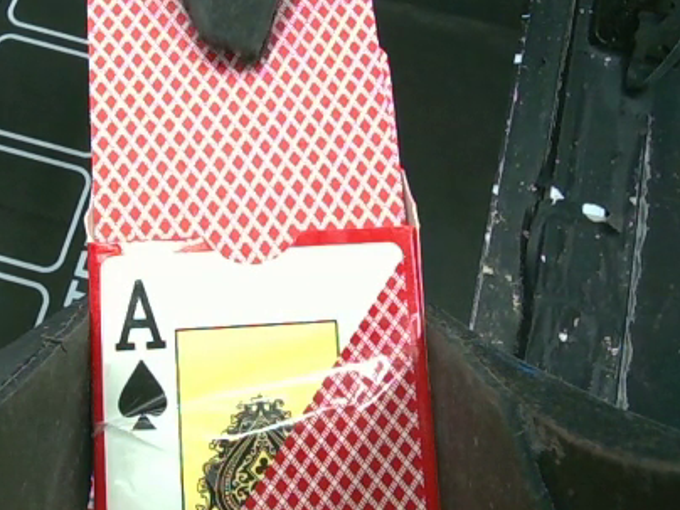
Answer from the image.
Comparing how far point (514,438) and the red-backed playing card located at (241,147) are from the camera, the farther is the red-backed playing card located at (241,147).
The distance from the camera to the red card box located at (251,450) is 5 inches.
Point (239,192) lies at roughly 5 inches from the camera.
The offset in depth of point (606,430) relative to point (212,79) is -2 inches.
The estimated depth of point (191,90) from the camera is 5 inches.
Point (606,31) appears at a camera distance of 20 inches.
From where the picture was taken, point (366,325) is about 5 inches away.
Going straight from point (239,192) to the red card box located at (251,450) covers 2 inches.
